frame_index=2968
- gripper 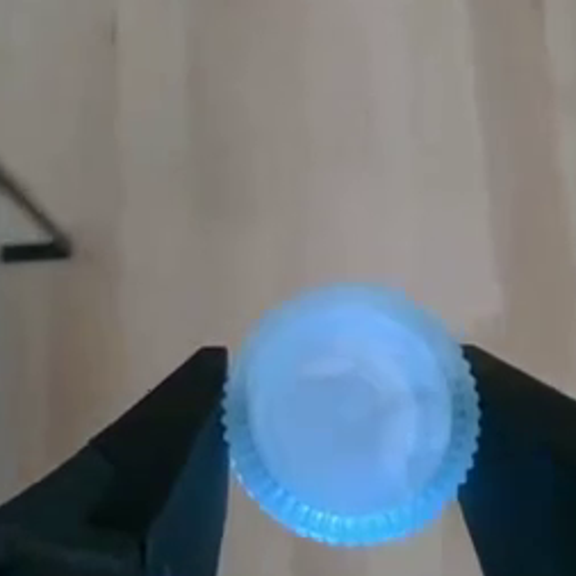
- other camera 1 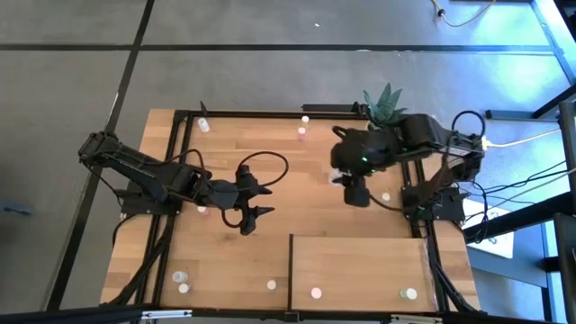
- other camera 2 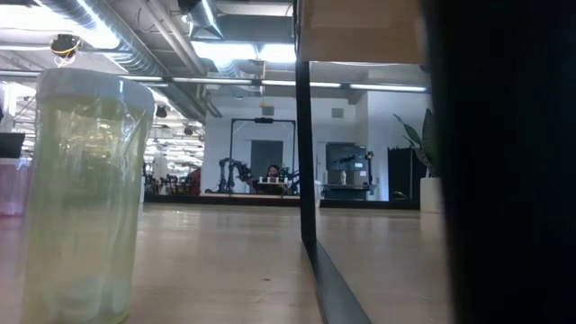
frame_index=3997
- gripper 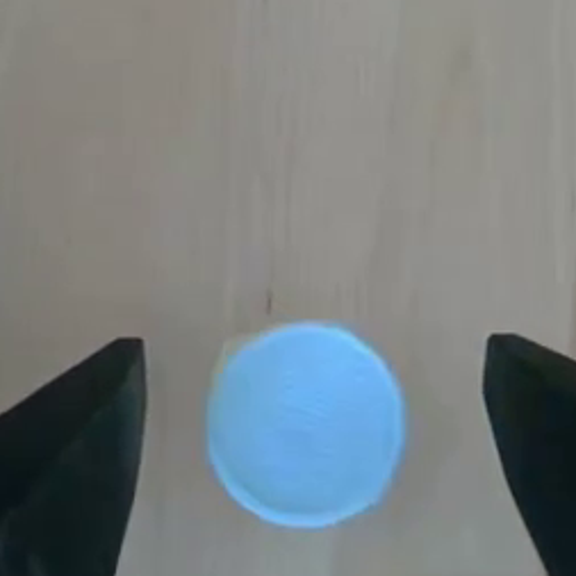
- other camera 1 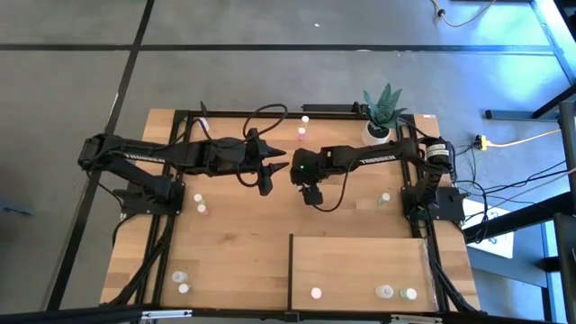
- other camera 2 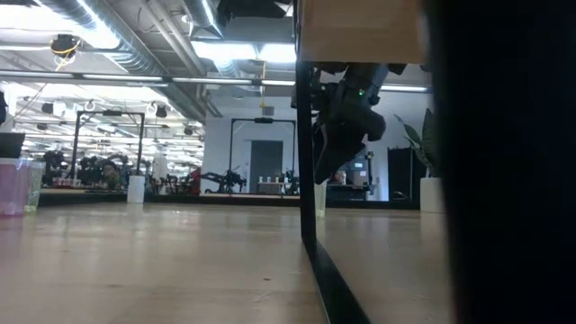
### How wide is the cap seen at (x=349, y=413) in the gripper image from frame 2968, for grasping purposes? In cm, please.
3.0 cm

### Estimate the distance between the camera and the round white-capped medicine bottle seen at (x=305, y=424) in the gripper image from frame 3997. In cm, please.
9.5 cm

